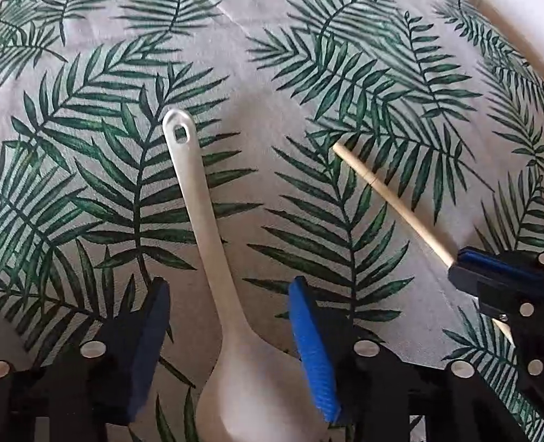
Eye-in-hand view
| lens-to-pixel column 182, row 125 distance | 6.4 inches. |
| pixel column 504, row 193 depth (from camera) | 7.3 inches. |
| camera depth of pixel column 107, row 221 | 5.7 inches. |
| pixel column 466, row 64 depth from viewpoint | 9.0 inches. |
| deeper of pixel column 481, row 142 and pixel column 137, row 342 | Pixel column 481, row 142. |
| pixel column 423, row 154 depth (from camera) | 7.2 inches. |
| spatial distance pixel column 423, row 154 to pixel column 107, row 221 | 7.1 inches. |
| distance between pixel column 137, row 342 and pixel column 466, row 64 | 11.9 inches. |
